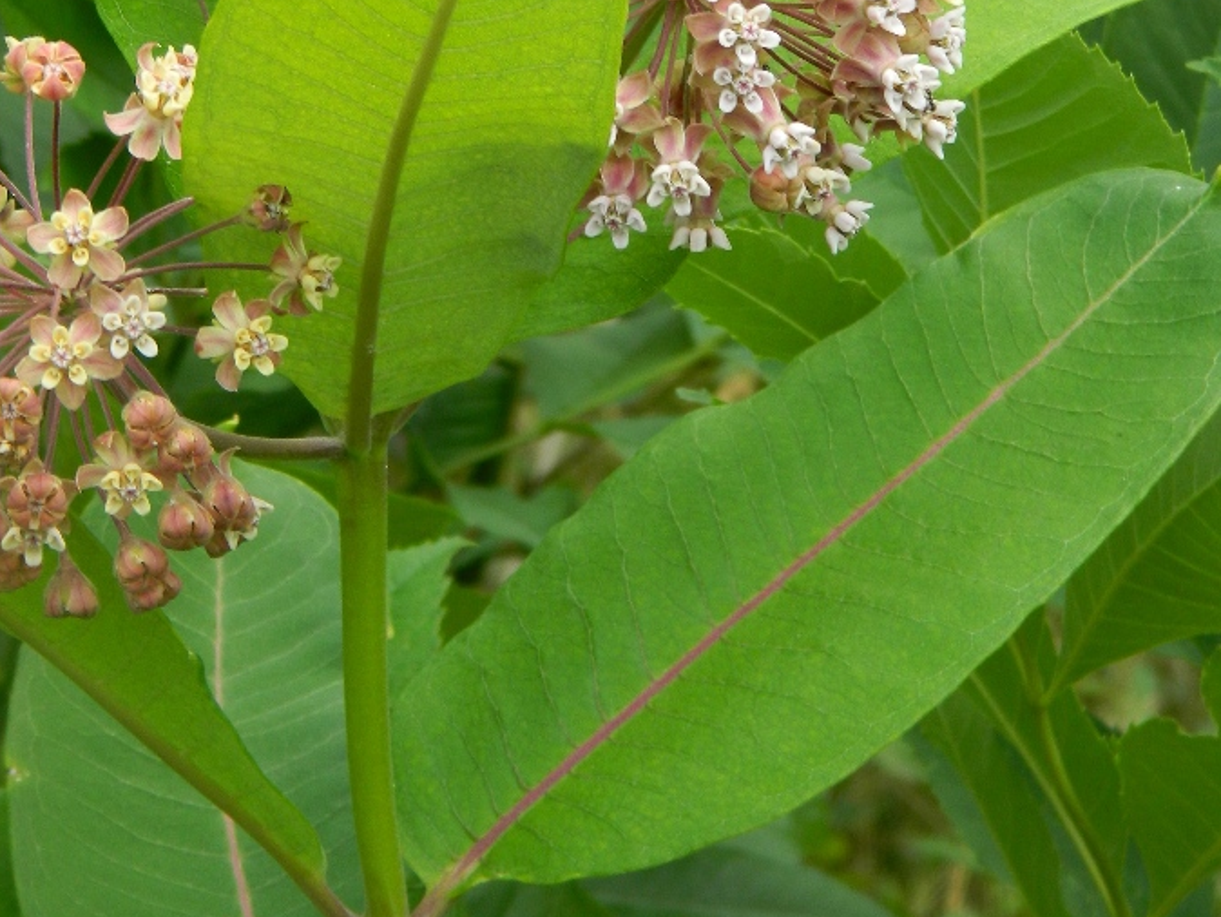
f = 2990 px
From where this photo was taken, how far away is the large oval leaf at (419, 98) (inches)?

13.5 inches.

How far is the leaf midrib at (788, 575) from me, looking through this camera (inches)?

15.0 inches.

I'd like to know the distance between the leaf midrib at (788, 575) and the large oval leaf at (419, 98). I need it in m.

0.084 meters.

